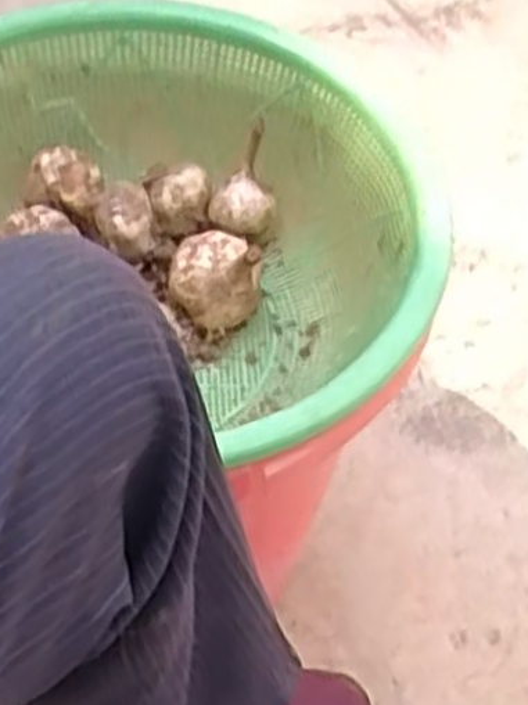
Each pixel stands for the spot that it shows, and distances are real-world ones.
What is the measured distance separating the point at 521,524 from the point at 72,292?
2.137 feet

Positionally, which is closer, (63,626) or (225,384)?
(63,626)

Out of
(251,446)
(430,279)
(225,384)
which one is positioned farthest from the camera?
(225,384)

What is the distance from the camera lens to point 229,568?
49.9 cm

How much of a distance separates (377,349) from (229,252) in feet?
0.524

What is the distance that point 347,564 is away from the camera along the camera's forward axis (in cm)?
84.7

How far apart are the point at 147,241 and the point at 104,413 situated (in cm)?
38.5

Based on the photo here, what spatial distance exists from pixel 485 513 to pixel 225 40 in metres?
0.447

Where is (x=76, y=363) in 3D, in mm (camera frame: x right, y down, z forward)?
(-57, 3, 311)

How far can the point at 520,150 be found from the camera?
48.32 inches

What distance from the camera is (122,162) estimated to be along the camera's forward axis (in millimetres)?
743

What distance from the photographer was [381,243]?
643mm

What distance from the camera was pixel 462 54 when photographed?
1.340 meters

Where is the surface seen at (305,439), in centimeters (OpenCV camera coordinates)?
(2.0, 4.3, 50.9)

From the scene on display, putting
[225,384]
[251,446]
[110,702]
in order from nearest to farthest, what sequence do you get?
[110,702] → [251,446] → [225,384]

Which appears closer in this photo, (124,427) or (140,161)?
(124,427)

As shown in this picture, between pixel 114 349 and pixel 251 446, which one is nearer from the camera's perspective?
pixel 114 349

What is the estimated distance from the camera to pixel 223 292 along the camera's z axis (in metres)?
0.647

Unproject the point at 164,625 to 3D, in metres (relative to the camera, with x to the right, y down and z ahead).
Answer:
(-0.040, 0.109, 0.399)

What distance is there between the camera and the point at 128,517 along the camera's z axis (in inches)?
14.01

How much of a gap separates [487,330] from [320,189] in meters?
0.383

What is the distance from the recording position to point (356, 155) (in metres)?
0.674

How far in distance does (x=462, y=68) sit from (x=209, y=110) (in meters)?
0.682
